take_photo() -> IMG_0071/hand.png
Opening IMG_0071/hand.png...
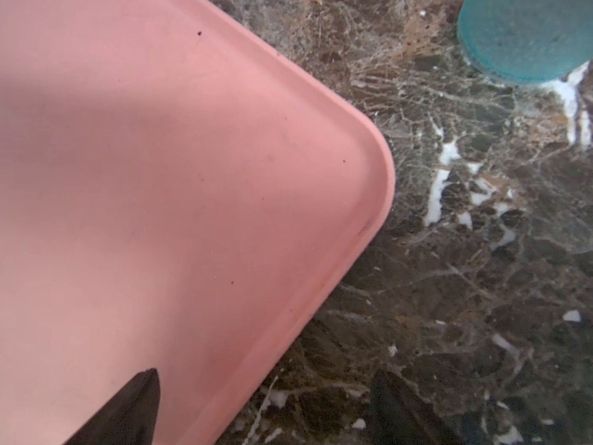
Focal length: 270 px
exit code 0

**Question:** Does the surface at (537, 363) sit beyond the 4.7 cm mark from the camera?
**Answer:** Yes.

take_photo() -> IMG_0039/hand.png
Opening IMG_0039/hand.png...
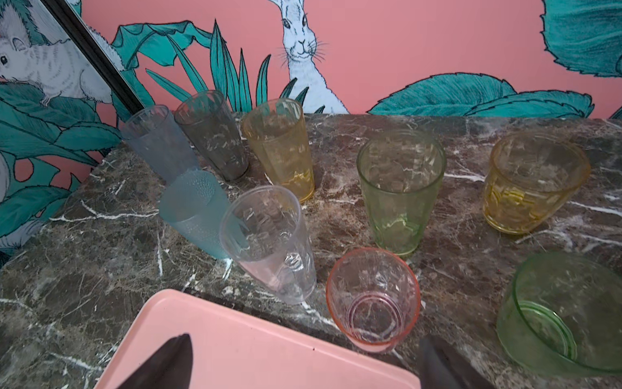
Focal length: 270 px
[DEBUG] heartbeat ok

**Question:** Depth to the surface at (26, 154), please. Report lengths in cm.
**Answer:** 56.7 cm.

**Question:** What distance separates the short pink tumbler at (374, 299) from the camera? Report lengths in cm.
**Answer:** 32.9 cm.

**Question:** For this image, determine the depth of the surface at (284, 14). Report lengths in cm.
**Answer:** 47.0 cm.

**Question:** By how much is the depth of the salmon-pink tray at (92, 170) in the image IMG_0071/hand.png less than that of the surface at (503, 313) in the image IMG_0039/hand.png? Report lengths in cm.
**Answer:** 12.1 cm.

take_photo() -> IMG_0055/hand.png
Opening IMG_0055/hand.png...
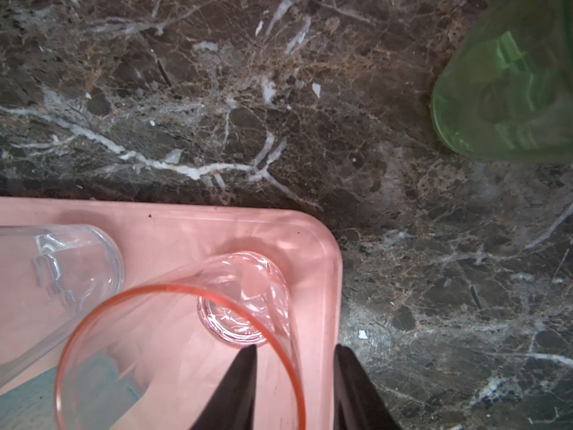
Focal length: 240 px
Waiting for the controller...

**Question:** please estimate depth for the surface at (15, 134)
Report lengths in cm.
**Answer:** 17.4 cm.

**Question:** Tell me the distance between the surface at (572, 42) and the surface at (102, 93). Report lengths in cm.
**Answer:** 22.4 cm.

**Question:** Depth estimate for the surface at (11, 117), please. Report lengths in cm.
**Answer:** 17.3 cm.

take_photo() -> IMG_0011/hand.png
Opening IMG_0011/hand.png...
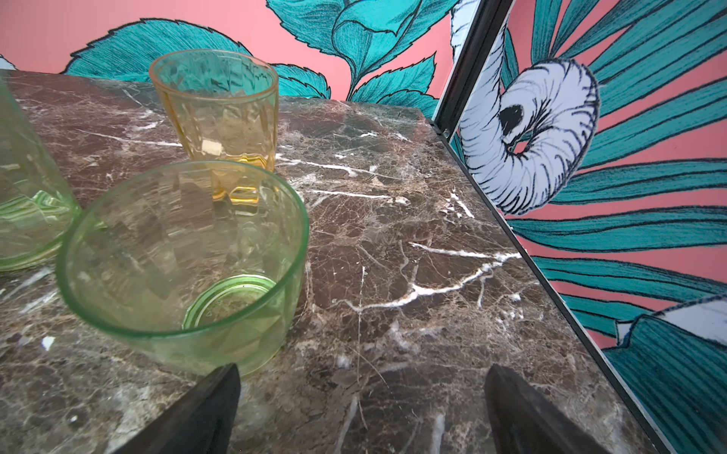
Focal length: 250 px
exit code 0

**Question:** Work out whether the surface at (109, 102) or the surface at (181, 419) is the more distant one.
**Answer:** The surface at (109, 102).

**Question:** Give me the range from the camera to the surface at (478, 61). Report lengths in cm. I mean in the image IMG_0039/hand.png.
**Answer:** 43.2 cm.

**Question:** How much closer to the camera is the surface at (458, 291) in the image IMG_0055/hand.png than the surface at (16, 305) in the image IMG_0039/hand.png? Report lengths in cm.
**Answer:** 28.6 cm.

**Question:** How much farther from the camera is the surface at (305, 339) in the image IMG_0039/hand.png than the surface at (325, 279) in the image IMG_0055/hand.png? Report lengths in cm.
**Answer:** 15.3 cm.

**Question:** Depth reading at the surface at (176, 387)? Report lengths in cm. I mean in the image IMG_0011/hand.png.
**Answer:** 14.1 cm.

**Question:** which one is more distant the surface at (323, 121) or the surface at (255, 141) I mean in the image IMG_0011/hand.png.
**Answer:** The surface at (323, 121).

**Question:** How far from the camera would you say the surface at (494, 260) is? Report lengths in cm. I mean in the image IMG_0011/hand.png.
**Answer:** 24.6 cm.

